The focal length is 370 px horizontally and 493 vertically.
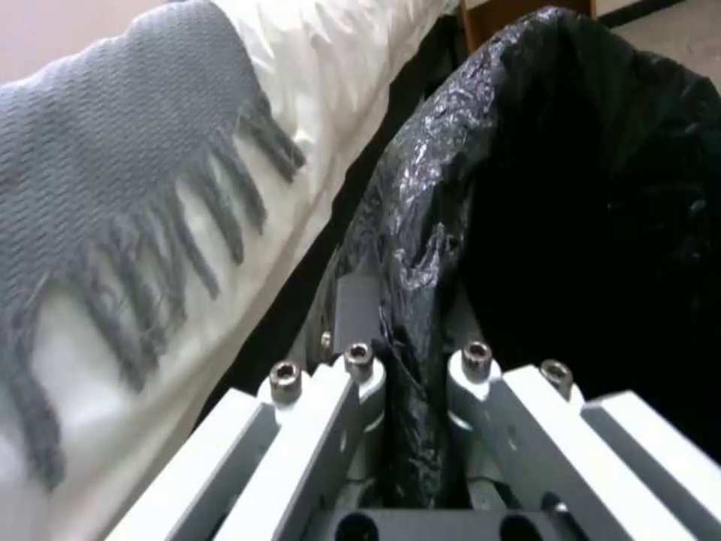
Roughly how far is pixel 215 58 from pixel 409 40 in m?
0.638

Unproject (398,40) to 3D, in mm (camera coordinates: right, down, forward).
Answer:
(89, -390, 829)

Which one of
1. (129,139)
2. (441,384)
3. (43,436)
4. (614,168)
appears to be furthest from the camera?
(129,139)

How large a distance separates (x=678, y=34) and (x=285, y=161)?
4.580ft

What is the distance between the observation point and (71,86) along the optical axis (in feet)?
1.021

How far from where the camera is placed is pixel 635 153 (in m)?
0.158

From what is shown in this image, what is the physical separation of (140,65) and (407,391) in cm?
39.0

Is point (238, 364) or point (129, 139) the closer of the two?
point (129, 139)

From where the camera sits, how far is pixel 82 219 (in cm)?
29.0

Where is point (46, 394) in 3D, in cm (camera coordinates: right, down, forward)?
(-21.7, 6.5, 24.9)

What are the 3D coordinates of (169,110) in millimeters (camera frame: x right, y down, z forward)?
(-193, -121, 367)

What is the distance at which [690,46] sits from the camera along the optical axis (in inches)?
42.74

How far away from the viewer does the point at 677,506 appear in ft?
0.198

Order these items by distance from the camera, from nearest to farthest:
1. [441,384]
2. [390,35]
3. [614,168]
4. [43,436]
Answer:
[441,384] → [614,168] → [43,436] → [390,35]

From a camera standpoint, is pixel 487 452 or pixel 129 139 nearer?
pixel 487 452

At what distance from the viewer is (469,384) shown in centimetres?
8.9

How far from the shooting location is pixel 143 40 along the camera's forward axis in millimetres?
371

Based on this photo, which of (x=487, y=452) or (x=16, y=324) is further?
(x=16, y=324)

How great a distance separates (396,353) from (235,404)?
0.138ft

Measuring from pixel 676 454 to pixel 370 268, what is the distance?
82 mm

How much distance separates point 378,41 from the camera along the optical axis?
2.318 feet

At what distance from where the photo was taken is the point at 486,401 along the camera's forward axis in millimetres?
85

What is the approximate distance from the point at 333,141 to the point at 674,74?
0.489 meters
